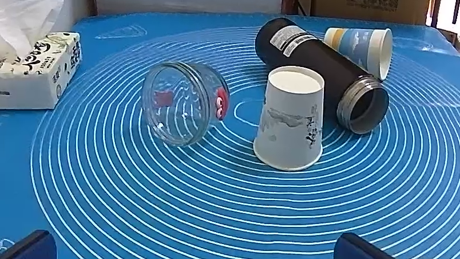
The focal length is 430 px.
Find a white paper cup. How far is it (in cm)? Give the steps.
Position in the image: (289, 133)
Edge pixels: (262, 112), (321, 125)
Size in pixels = √((321 − 262)² + (125 − 112)²) = 60 px
True size ≈ 5.6 cm
Depth = focal length × true size / size in pixels = 430 × 5.6 / 60 = 40.1 cm
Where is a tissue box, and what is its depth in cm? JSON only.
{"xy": [35, 81], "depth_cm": 46.9}
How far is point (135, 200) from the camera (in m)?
0.363
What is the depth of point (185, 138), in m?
0.421
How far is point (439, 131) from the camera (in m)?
0.433
